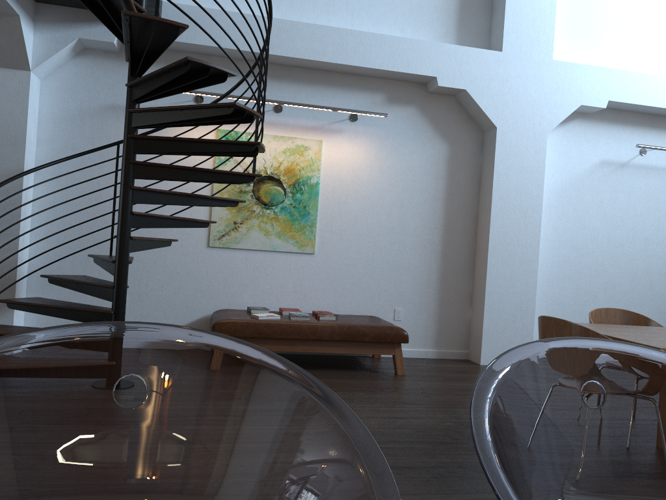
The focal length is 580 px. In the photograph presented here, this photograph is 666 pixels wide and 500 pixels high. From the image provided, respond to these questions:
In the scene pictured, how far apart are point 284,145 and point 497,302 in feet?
9.22

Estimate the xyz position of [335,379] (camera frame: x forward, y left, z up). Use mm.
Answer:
(4980, -25, -1120)

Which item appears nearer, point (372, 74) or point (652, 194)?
point (372, 74)

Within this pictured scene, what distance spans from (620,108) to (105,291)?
19.4 feet

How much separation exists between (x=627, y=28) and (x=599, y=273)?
2904 mm

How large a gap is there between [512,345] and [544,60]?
10.2 ft

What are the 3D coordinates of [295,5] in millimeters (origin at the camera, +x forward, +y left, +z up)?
(6011, 390, 2545)

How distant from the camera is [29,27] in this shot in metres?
5.12

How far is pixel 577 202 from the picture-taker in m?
6.70

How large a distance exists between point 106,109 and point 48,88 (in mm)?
556

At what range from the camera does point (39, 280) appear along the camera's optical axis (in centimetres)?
555

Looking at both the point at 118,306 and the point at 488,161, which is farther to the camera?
the point at 488,161

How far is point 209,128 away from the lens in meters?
5.85

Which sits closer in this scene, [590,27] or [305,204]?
[305,204]

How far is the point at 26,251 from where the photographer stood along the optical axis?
18.0 ft

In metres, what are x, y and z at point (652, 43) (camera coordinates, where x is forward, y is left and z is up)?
(6.88, -3.80, 2.46)

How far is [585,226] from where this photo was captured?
6729mm

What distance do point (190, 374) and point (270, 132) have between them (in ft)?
18.0

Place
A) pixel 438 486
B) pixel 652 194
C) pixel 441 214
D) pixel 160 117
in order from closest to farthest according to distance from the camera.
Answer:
pixel 438 486 < pixel 160 117 < pixel 441 214 < pixel 652 194

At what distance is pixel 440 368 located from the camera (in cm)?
580

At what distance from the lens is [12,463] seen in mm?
610

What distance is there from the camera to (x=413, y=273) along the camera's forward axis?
20.7 feet

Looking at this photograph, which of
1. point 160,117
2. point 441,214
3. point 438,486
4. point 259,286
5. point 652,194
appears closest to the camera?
point 438,486
